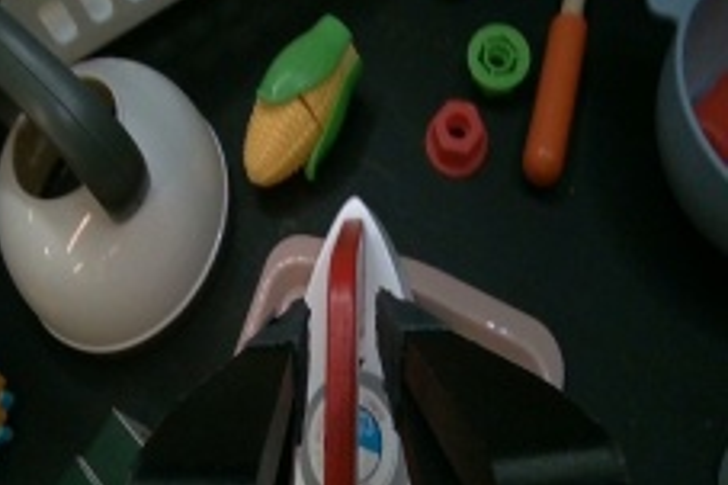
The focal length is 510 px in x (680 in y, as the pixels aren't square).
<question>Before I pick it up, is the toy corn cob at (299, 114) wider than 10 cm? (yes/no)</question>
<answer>no</answer>
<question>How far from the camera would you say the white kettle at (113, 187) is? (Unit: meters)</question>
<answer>0.205 m</answer>
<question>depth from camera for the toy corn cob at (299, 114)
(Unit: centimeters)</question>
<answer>25.9 cm</answer>
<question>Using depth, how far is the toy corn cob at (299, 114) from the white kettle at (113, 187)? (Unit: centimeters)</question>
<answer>9.7 cm</answer>
